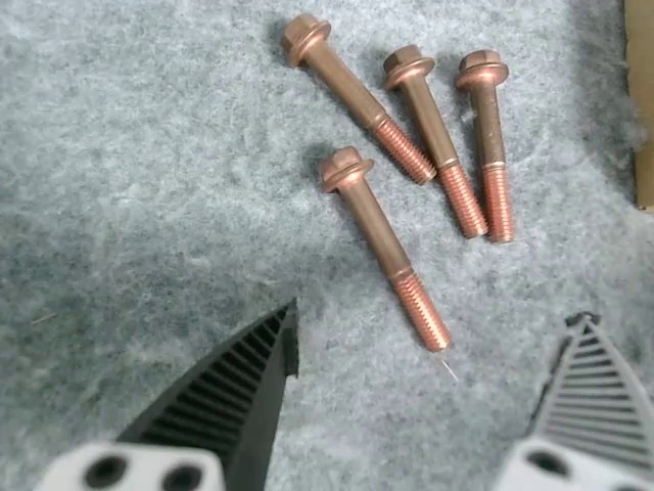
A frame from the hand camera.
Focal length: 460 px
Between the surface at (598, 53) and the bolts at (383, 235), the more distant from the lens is the surface at (598, 53).
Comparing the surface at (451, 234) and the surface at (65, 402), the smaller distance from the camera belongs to the surface at (65, 402).
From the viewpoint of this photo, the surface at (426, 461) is 14.9 centimeters away.
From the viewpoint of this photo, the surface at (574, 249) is 18.5 centimeters away.
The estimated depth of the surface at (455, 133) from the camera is 18.7 centimeters.
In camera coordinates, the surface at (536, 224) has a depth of 18.4 centimeters.
